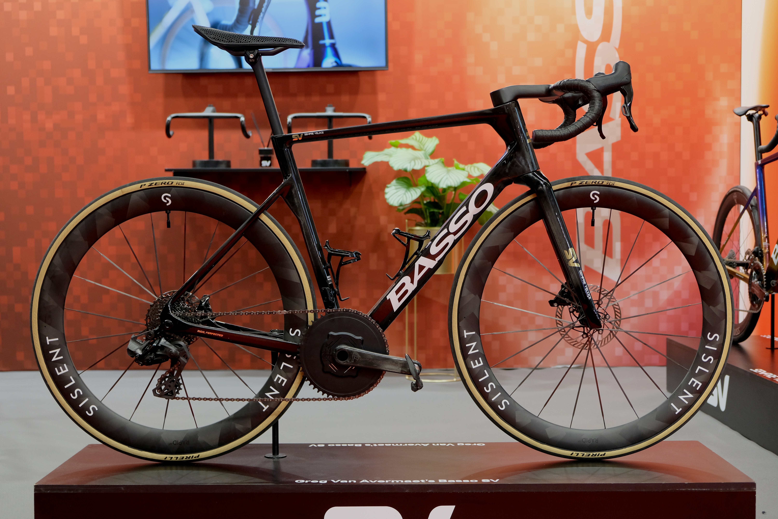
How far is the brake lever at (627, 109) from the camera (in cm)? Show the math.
Opposite edges: (627, 83), (634, 132)
Real span ≈ 10.8 cm
Span in pixels = √((634 − 627)² + (132 − 83)²) = 49 px
Focal length ≈ 1170 px
Distance from the camera = focal length × real span ÷ span in pixels = 1170 × 10.8 ÷ 49 = 257.9 cm
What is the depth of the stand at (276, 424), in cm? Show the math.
Opposite edges: (275, 354), (275, 459)
Real span ≈ 25.4 cm
Span in pixels = 459 − 354 = 105 px
Distance from the camera = focal length × real span ÷ span in pixels = 1170 × 25.4 ÷ 105 = 283.0 cm
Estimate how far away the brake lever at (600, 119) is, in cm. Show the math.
Opposite edges: (603, 95), (600, 137)
Real span ≈ 10.5 cm
Span in pixels = √((603 − 600)² + (137 − 95)²) = 42 px
Distance from the camera = focal length × real span ÷ span in pixels = 1170 × 10.5 ÷ 42 = 292.5 cm
